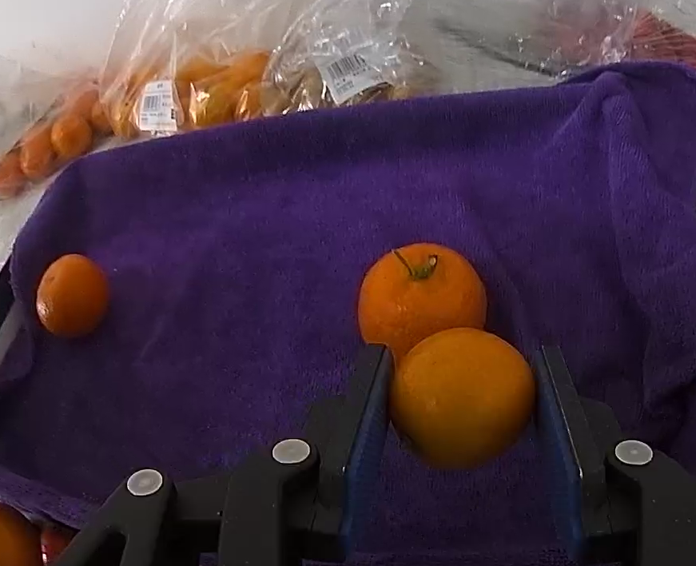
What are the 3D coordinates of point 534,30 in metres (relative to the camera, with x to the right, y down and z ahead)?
(0.095, -0.136, 0.225)

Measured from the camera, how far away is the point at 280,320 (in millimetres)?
197

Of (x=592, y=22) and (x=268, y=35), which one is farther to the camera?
(x=268, y=35)

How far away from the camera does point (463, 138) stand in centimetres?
22.5

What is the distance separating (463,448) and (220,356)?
121 millimetres

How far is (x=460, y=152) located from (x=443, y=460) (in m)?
0.165

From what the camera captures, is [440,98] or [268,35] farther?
[268,35]

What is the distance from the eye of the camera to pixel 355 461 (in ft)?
0.267

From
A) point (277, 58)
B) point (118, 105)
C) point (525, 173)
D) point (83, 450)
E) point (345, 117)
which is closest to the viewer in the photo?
point (83, 450)

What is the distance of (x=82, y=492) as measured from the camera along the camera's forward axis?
0.164 metres

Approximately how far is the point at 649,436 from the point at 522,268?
8.2cm

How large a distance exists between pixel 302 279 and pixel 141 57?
25.1 centimetres

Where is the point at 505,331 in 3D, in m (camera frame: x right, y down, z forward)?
(0.052, 0.017, 0.159)

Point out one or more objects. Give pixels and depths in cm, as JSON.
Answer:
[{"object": "smaller tangerine", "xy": [73, 295], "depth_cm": 20.7}, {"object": "stemmed tangerine", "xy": [422, 299], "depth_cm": 14.6}]

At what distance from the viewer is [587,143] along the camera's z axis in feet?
0.627

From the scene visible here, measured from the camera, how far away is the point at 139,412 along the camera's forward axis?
185 mm

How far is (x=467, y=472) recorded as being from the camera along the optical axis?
13.8 cm

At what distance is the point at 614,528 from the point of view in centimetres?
6.1
